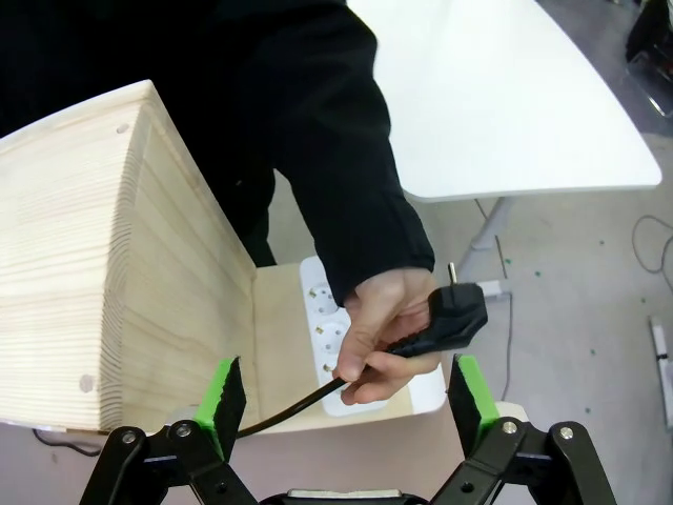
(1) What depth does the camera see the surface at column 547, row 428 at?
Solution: about 1186 mm
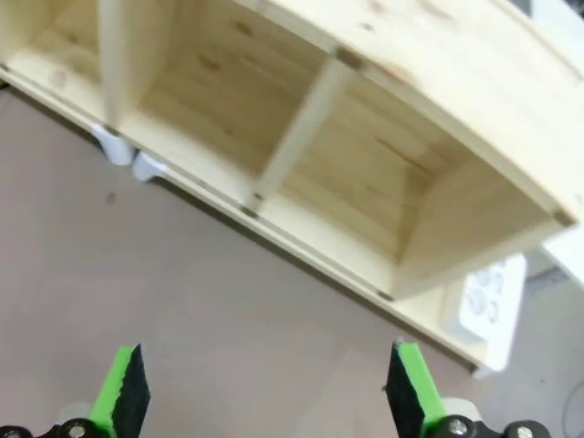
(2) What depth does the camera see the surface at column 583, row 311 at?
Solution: about 2016 mm
